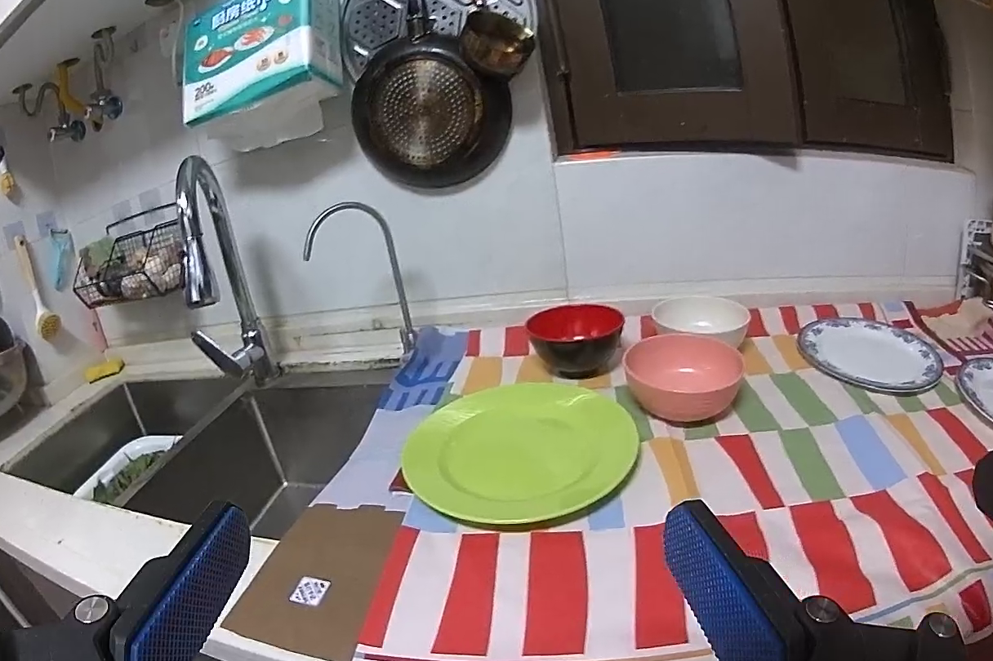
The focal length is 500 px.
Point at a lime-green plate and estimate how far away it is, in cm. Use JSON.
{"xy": [509, 455], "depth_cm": 46.4}
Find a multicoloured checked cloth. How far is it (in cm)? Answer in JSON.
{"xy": [564, 628], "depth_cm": 28.2}
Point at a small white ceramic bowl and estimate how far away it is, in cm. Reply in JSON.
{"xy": [709, 316], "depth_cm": 60.9}
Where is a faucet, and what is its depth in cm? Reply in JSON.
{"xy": [256, 360], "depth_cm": 76.8}
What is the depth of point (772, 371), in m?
0.512
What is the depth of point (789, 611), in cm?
6.4
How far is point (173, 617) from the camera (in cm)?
7.3
